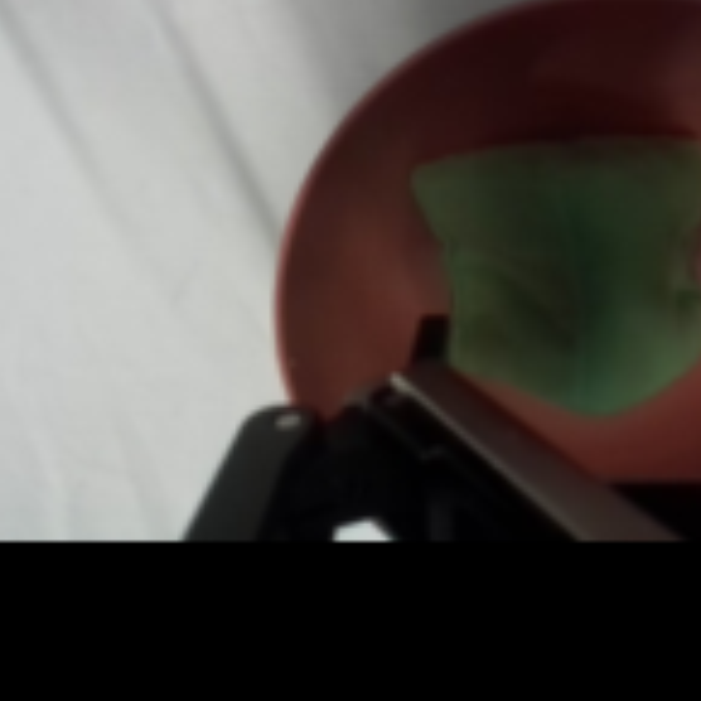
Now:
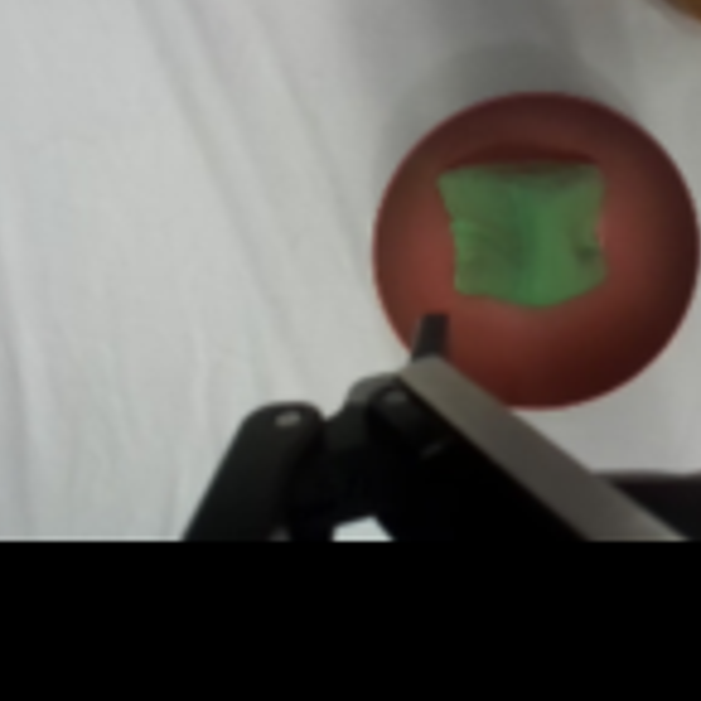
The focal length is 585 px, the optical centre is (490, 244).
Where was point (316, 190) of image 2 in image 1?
[205, 202]
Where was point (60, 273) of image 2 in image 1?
out of view
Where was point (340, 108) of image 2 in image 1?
[232, 53]
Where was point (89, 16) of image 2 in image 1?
out of view
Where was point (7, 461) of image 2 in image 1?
out of view
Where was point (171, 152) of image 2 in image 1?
out of view
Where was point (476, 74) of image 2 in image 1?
out of view
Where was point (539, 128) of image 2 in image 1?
[603, 74]
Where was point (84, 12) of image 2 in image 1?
out of view
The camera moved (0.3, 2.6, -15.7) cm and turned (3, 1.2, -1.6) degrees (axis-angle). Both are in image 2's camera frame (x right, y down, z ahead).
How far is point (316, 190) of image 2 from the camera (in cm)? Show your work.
In image 1: (205, 202)
Lens distortion: small
Without the rotation = (205, 202) rotated by (-3, -1.2, 1.6) degrees = (191, 224)
Shift in x = 191 - 316 = -125 px
Pixels from centre = 191 - 490 = -299 px
Depth = (focal length * move right - pixels from centre * move ahead) / shift = (585 * 0.3 - (-299) * (-15.7)) / (-125) = (175.5 - 4694.3) / (-125) = -4518.8 / (-125) = 36.2 cm
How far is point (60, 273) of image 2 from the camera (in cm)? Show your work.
In image 1: out of view, so can't triangulate
Depth by eye ≈ 37.9 cm
